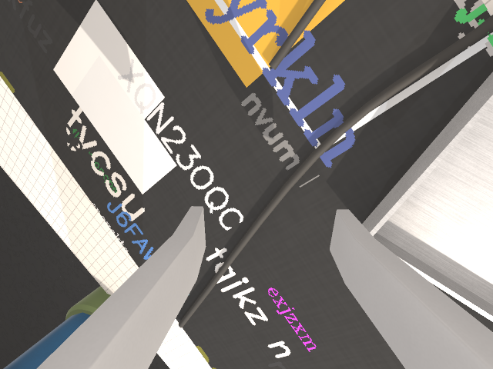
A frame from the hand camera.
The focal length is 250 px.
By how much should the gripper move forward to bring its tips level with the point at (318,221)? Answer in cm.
About 3.6cm

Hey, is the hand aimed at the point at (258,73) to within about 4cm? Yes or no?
No

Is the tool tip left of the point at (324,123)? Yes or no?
Yes

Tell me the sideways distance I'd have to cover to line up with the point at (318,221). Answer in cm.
3.4cm right

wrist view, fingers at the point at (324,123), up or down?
Up

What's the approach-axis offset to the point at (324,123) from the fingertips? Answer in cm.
About 4.3cm

